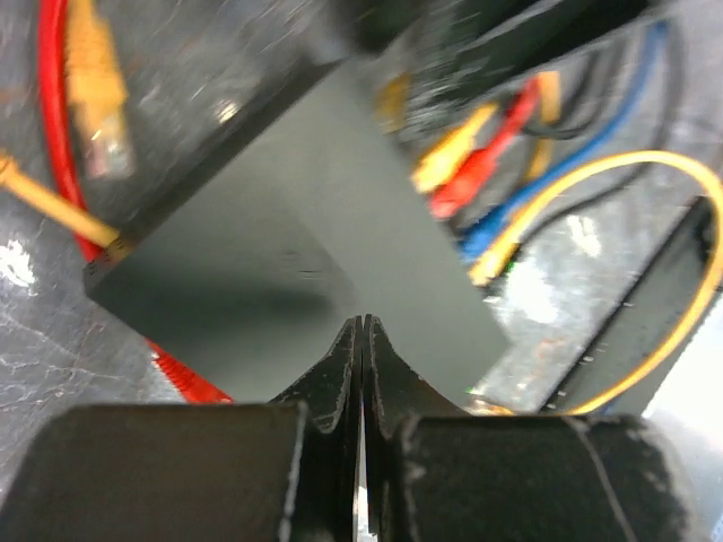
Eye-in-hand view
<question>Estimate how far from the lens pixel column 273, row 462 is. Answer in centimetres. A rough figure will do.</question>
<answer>3 centimetres</answer>
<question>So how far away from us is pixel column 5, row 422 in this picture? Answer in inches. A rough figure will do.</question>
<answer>6 inches</answer>
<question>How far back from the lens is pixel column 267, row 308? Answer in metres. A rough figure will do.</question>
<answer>0.14 metres</answer>
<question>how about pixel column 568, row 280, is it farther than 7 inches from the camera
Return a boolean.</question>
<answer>True</answer>
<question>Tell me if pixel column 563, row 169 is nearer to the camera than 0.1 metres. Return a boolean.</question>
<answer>False</answer>
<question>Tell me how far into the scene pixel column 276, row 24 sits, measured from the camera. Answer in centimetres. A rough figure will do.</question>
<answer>16 centimetres</answer>
